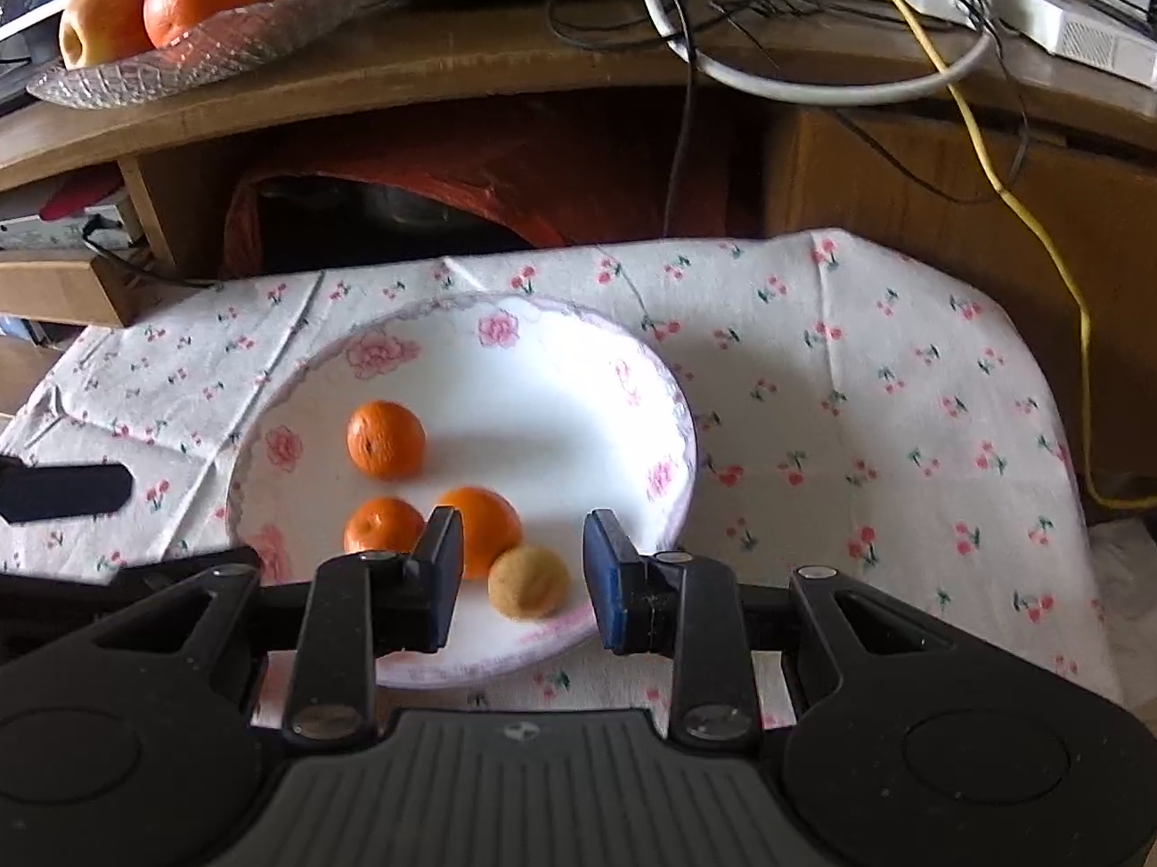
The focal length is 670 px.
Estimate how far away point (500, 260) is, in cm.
37.1
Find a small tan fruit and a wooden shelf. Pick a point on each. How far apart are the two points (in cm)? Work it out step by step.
Small tan fruit: at (527, 583), depth ≈ 20.7 cm
Wooden shelf: at (426, 64), depth ≈ 29.3 cm
Difference across the image ≈ 22.1 cm
Depth difference = 29.3 - 20.7 = 8.6 cm
Distance = sqrt(difference across the image^2 + depth difference^2) = sqrt(22.1^2 + 8.6^2) = 23.7 cm
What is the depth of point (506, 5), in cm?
35.6
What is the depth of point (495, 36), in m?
0.311
